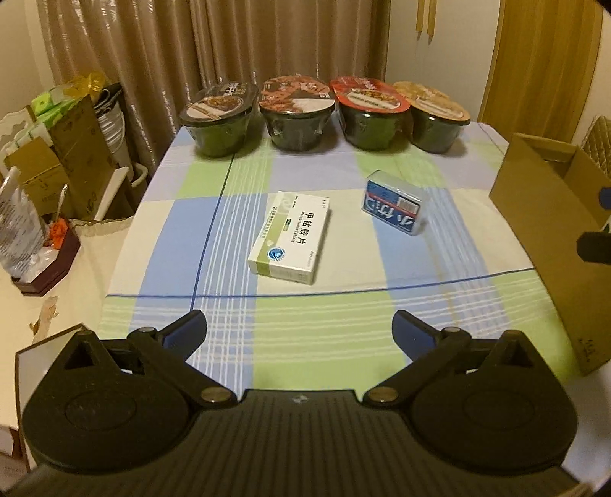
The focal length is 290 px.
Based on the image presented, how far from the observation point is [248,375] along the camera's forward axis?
0.796 ft

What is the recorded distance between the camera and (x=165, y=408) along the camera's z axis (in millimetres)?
51

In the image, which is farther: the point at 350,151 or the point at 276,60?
the point at 276,60

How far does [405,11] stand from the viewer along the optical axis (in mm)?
801

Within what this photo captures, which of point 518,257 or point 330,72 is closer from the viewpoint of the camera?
point 518,257

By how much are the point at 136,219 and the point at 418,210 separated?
392mm

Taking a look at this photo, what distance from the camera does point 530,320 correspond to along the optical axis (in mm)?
259

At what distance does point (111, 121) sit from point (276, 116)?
1063mm

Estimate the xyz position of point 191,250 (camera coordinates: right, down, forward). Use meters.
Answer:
(-0.139, 0.006, 0.341)

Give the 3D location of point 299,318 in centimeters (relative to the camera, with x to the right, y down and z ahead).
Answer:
(-0.2, 7.3, 28.3)

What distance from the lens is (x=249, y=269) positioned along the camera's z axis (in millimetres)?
322

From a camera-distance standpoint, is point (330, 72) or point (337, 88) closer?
point (337, 88)

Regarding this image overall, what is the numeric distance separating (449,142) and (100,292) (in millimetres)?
863

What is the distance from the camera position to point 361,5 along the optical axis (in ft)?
3.093

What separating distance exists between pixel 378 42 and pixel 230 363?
145.7 centimetres

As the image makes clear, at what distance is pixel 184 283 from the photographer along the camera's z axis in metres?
0.310

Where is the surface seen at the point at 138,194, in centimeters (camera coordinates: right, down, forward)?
(-82.5, -25.9, 126.9)

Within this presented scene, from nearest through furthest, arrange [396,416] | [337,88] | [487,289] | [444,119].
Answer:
[396,416], [487,289], [444,119], [337,88]

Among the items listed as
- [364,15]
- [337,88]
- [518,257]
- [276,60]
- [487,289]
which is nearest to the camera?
[487,289]

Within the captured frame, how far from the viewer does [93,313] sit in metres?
0.556

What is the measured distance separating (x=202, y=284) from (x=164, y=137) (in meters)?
1.358

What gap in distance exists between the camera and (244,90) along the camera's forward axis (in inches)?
18.76

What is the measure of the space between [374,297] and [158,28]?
1.404m
